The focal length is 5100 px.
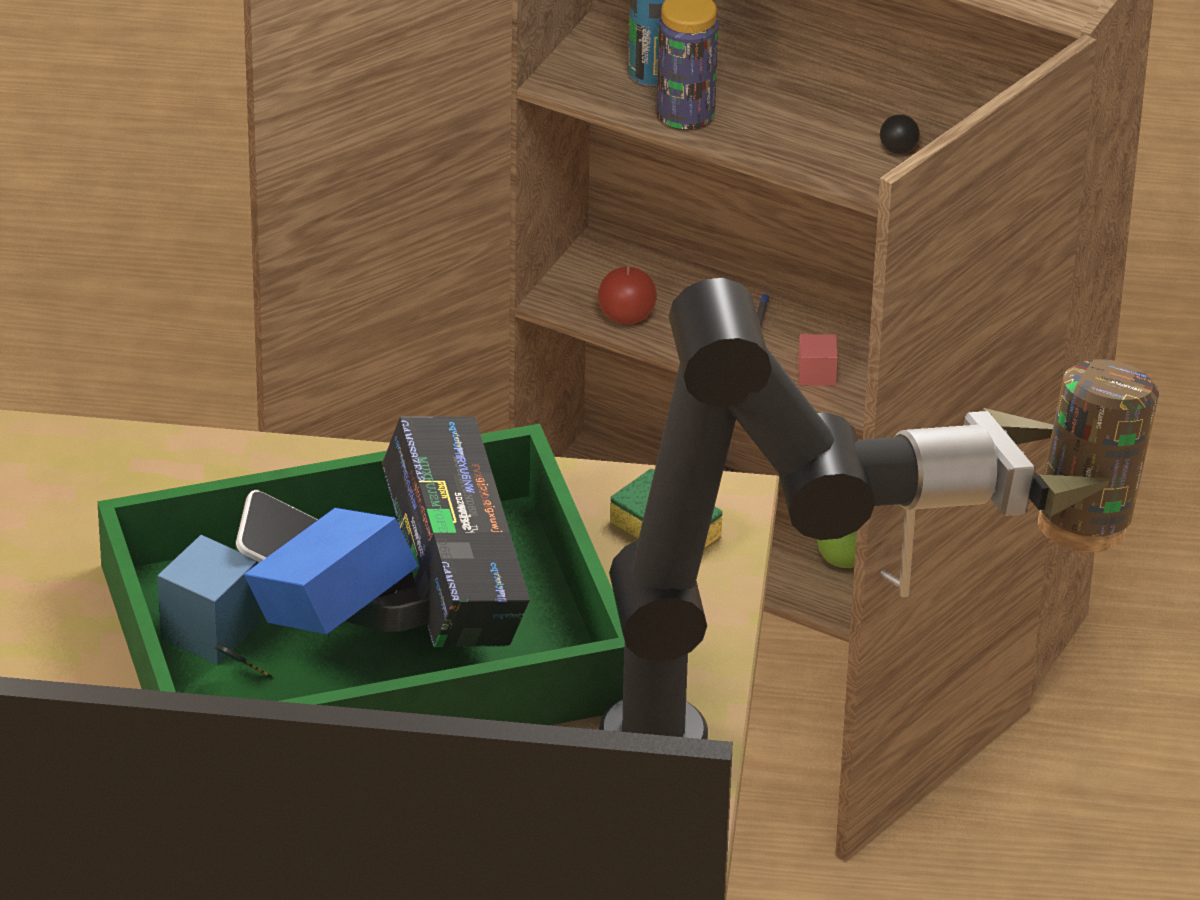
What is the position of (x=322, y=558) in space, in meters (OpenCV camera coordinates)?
(-0.234, 0.091, 4.297)

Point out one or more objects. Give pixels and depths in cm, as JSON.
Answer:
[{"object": "box", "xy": [331, 570], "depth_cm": 427.9}]

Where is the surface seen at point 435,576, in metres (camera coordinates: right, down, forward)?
(-0.140, 0.107, 4.331)

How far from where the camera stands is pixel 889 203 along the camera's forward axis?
4924 mm

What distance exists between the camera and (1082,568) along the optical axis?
573.2cm

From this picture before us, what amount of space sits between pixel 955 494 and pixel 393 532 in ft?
1.680

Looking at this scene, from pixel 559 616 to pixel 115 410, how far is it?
1723 mm

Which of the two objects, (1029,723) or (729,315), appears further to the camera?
(1029,723)

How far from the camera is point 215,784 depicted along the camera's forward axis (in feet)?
12.826

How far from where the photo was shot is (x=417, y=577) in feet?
14.345

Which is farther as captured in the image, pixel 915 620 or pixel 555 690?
pixel 915 620

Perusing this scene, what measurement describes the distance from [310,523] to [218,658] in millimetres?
145

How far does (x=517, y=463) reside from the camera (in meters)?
4.530

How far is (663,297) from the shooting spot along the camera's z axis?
574.1cm

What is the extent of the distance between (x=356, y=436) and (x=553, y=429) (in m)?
0.337

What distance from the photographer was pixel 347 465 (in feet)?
14.685

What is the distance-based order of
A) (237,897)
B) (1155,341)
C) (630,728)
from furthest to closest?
(1155,341) > (630,728) > (237,897)

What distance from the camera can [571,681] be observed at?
4.311 metres
